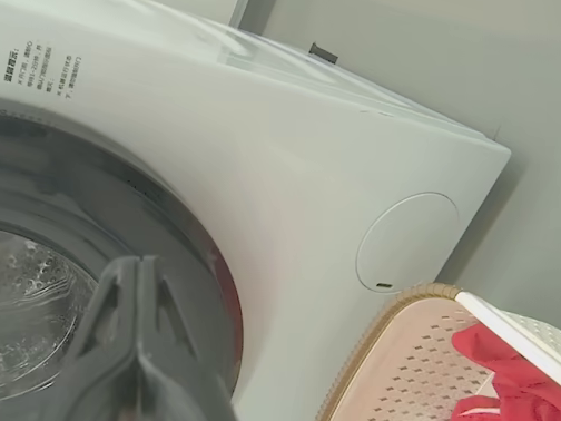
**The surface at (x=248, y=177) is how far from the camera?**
Its depth is about 45.6 cm.

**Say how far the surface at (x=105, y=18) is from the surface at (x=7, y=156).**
12.1 cm

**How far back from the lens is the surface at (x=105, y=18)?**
Maybe 38.6 cm.

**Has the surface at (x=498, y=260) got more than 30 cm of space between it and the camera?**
Yes.

